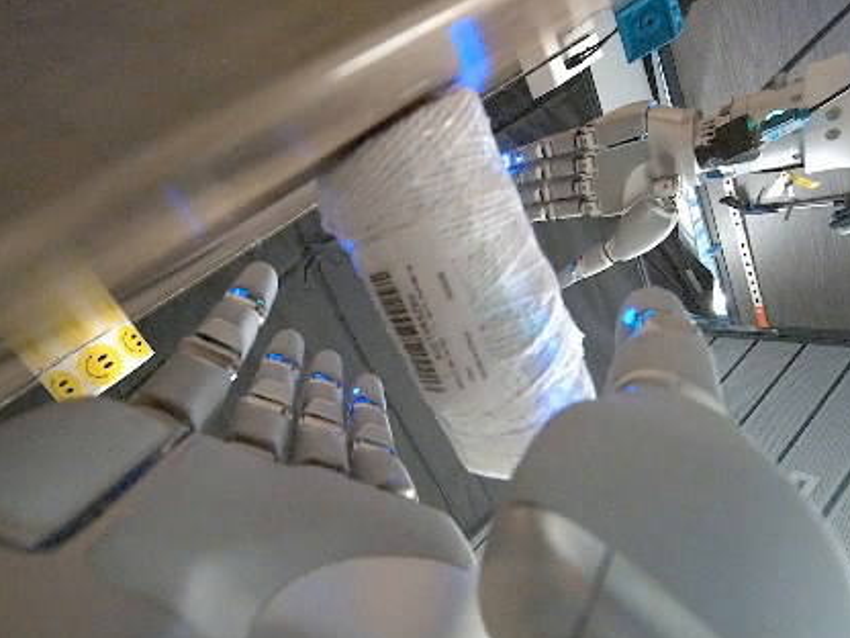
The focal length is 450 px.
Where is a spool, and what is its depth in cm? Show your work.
Pixel: (470, 315)
Edge pixels: (390, 333), (539, 247)
Span in the image = √((539 − 390)² + (333 − 247)²) = 172 px
True span ≈ 4.6 cm
Depth = focal length × true span / span in the image = 450 × 4.6 / 172 = 12.0 cm
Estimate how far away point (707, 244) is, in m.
2.23
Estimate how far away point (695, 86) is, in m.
1.86
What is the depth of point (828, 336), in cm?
199.1
